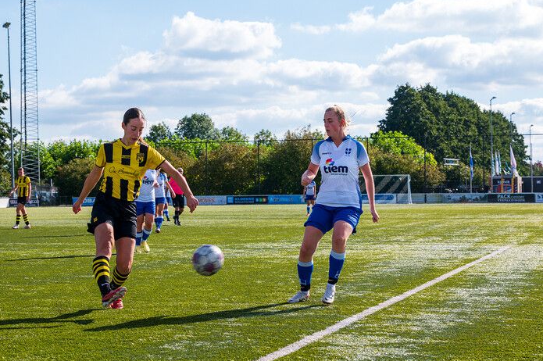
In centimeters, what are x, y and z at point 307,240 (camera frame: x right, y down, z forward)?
(38, 63, 763)

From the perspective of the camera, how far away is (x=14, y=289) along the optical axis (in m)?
8.93

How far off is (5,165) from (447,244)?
72.0 m

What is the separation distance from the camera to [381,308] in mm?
7239

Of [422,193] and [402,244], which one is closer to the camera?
[402,244]

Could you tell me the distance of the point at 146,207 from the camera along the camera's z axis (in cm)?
1442

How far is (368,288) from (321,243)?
25.8 ft

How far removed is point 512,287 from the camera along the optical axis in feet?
28.7

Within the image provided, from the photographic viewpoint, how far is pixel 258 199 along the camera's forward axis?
232 feet

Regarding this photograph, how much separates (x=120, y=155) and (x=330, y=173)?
2.19 meters

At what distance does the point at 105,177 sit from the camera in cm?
725

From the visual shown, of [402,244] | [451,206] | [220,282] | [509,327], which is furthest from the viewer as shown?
[451,206]

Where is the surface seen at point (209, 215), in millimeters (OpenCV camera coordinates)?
(-3096, 1744, 36368)

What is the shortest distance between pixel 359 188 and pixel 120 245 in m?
2.57

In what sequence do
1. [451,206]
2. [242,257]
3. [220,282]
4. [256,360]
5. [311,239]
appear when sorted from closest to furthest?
[256,360] < [311,239] < [220,282] < [242,257] < [451,206]

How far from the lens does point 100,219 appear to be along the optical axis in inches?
279

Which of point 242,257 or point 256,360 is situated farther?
point 242,257

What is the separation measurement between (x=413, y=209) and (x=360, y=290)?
122 ft

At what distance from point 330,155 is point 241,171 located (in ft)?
228

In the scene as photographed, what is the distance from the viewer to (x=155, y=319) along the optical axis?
6.66 m

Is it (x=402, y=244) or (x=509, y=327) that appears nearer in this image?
(x=509, y=327)

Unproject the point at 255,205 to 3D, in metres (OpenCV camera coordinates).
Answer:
(-1.31, 2.13, 60.86)

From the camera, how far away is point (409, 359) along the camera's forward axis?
5084 millimetres
